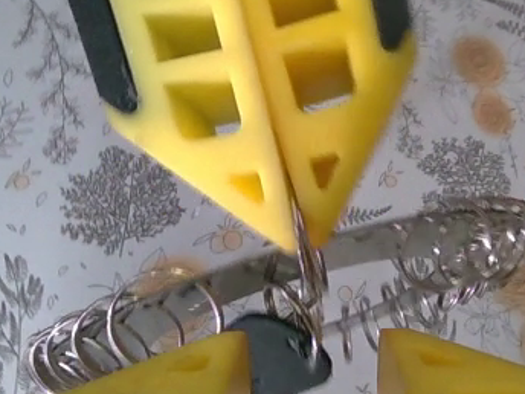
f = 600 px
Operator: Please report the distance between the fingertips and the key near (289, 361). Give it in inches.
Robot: 1.2
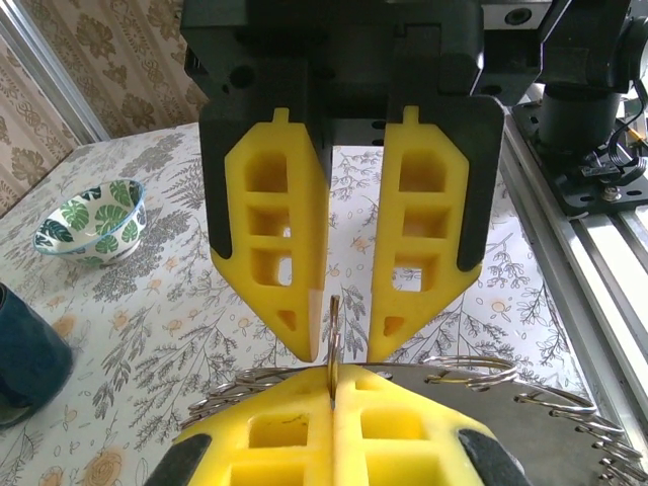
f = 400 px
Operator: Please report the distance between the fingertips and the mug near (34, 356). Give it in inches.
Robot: 12.4
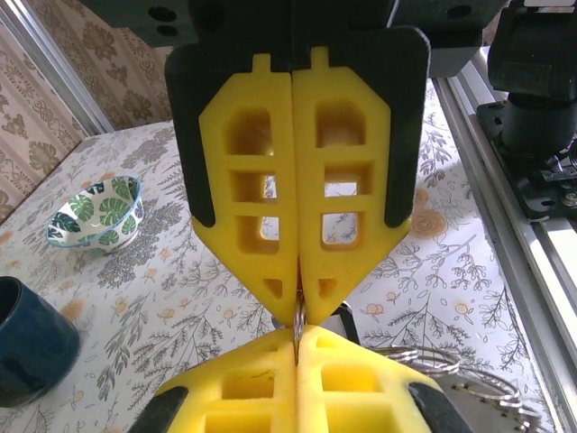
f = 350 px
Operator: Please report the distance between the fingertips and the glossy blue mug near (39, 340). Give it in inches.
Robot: 12.3
